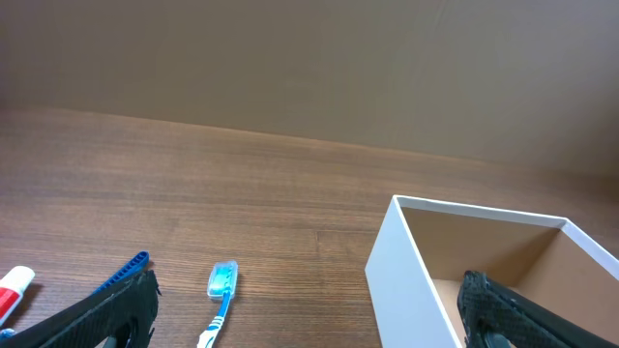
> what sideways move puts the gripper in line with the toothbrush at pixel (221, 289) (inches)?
Probably 3.1 inches left.
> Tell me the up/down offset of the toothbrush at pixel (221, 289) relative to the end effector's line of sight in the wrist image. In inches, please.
Offset is 5.6 inches down.
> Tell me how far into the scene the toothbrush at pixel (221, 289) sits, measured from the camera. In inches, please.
Roughly 10.9 inches.
